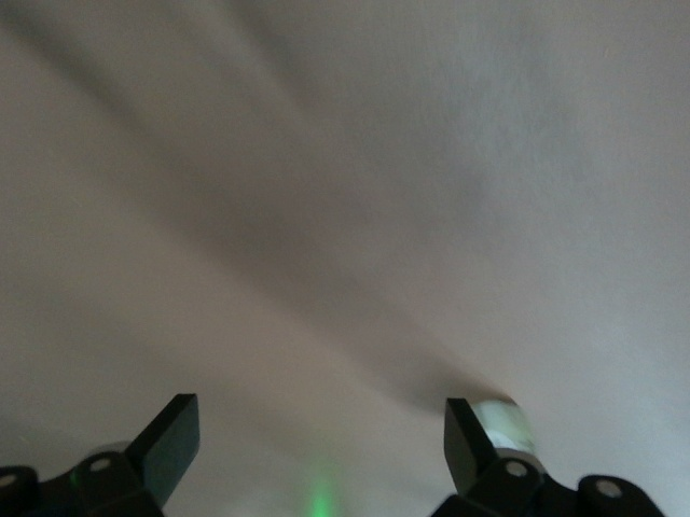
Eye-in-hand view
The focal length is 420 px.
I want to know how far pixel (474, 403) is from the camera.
17.9 inches
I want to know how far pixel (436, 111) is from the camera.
8.9 inches
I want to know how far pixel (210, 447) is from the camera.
20.4 inches
